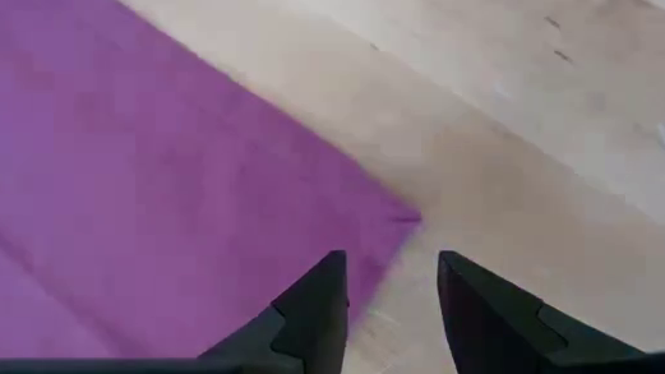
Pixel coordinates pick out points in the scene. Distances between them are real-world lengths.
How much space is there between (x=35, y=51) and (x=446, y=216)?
0.176 m

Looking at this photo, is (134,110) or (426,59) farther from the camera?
(134,110)

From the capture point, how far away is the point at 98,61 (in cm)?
16.5

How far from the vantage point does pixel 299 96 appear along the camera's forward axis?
139 millimetres

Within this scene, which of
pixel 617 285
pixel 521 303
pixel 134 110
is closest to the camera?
pixel 521 303

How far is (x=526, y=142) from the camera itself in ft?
0.377

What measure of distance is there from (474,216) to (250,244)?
0.077m

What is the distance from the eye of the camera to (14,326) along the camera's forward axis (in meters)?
0.190

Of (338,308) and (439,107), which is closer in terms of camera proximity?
(338,308)

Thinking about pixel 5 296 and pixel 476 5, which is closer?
pixel 476 5

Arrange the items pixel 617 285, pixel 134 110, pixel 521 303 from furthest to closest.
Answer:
pixel 134 110 > pixel 617 285 > pixel 521 303

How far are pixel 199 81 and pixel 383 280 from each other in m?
0.094

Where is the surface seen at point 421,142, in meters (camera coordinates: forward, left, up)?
(0.125, -0.027, 0.014)

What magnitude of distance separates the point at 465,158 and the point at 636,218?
0.159 ft

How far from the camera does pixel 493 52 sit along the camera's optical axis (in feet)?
0.381

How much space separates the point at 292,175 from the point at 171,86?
2.26 inches

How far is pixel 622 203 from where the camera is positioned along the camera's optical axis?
4.22 inches

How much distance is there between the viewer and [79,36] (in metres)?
0.167

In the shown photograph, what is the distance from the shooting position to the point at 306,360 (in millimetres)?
56

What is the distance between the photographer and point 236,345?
0.196 ft

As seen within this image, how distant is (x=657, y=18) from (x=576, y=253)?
0.212 ft

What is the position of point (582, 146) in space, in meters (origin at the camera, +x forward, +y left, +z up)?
(0.110, -0.069, 0.011)

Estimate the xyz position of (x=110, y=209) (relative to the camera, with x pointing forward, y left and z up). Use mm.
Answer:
(169, 88, -9)
